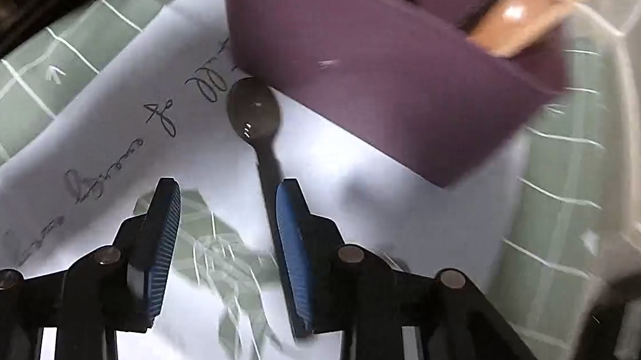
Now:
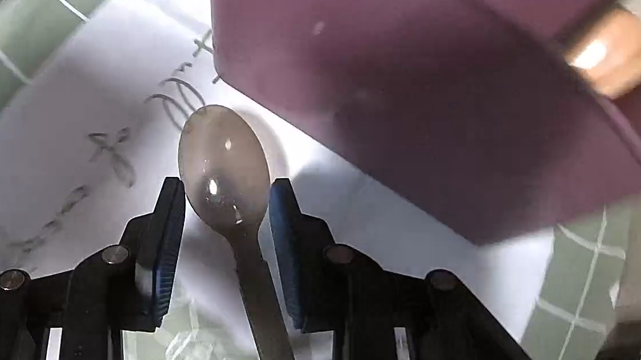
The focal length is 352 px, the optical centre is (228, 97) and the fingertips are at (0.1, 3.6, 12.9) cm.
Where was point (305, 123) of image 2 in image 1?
[299, 97]
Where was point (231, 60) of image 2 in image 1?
[242, 56]
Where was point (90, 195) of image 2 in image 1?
[144, 144]
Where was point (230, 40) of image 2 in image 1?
[240, 43]
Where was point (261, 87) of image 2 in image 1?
[265, 73]
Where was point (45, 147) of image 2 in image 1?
[112, 114]
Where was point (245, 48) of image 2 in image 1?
[251, 49]
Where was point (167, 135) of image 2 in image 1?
[201, 104]
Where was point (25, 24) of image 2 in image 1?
[96, 34]
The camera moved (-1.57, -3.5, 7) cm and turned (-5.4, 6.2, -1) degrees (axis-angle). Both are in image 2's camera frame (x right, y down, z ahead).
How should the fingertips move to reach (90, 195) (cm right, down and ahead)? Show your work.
Match in image 1: (144, 144)
Lens distortion: too large to triangulate
Estimated depth ≈ 14.2 cm
Right of the camera ≈ -6.1 cm
Down from the camera ≈ 4.3 cm
Offset = (right, down, depth) - fingertips = (-6.1, 4.3, 14.2) - (0.1, 3.6, 12.9) = (-6.2, 0.7, 1.3) cm
Between the fingers? no
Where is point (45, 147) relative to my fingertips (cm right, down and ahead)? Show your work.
Match in image 1: (112, 114)
Lens distortion: large, but it has little effect on this depth
With the camera's turn undone = (112, 114) rotated by (5.4, -6.2, 1) degrees = (68, 78)
Parallax in y = 78 - 147 = -69 px
Pixels from centre = 78 - 97 = -19 px
Depth = (focal length × move down - pixels from centre × move ahead) / parallax = (352 × (-3.5) - (-19) × 7) / (-69) = (-1232 - (-133)) / (-69) = -1099 / (-69) = 15.9 cm
Right of the camera ≈ -9.2 cm
Down from the camera ≈ 2.5 cm
Offset = (right, down, depth) - fingertips = (-9.2, 2.5, 15.9) - (0.1, 3.6, 12.9) = (-9.3, -1.1, 3.0) cm
Between the fingers? no
